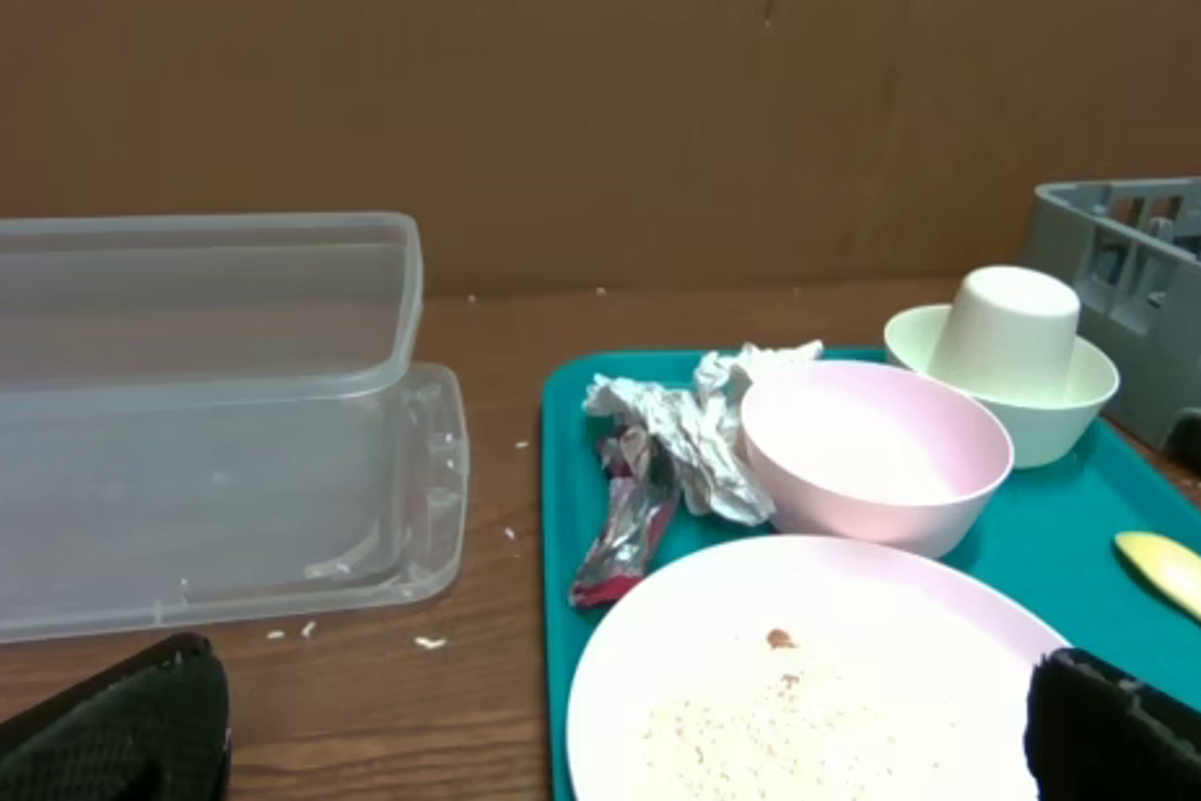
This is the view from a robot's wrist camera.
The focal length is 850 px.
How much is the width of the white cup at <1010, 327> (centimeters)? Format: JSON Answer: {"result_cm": 6.1}
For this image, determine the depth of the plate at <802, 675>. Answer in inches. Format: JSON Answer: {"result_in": 12.0}
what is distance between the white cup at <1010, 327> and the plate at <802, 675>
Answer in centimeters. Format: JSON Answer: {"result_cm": 21.4}
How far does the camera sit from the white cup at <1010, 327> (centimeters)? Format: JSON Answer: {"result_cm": 41.6}
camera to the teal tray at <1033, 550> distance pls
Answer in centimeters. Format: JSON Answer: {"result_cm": 38.3}
